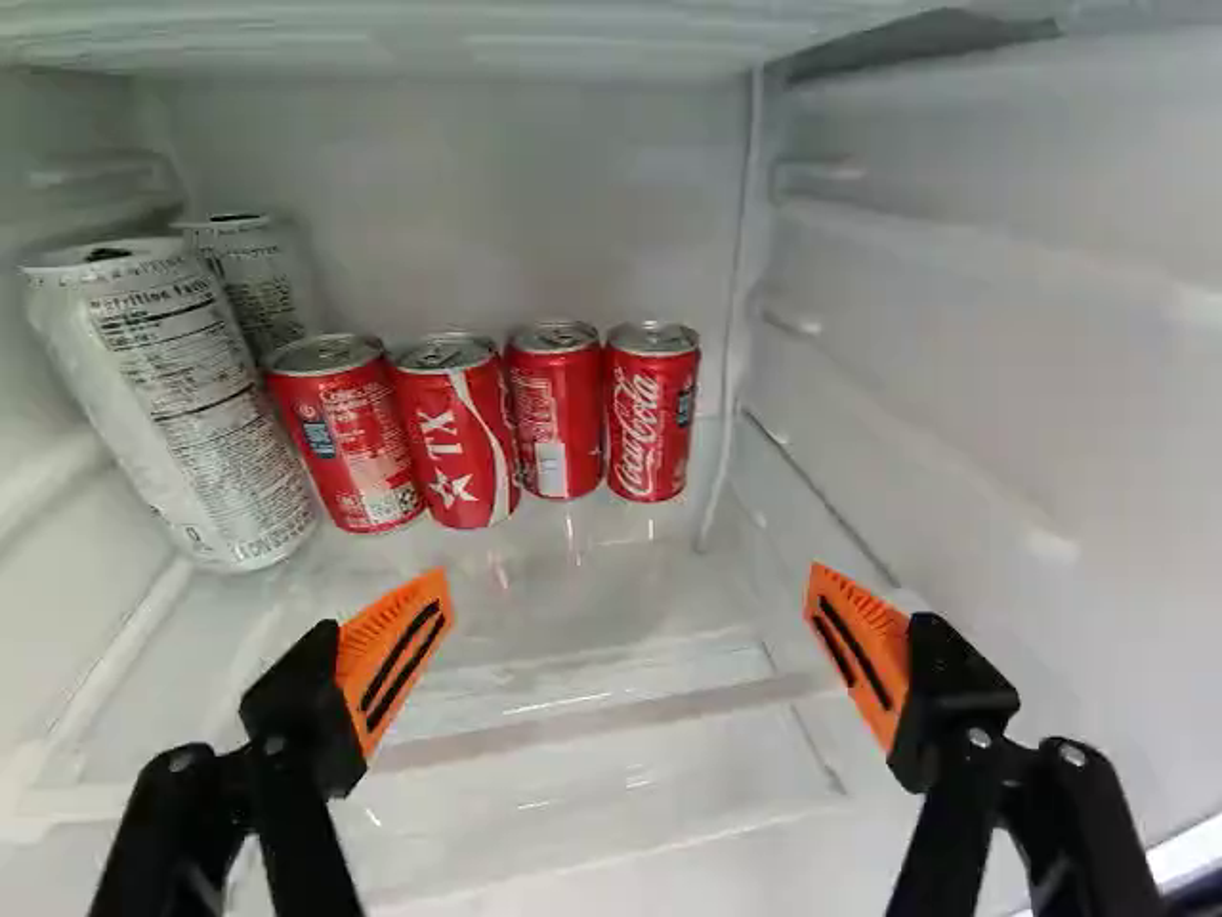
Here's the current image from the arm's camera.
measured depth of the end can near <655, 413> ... 10.3 inches
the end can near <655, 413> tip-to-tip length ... 4.5 inches
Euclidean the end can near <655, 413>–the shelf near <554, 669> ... 10.0 inches
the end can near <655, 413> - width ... 2.1 inches
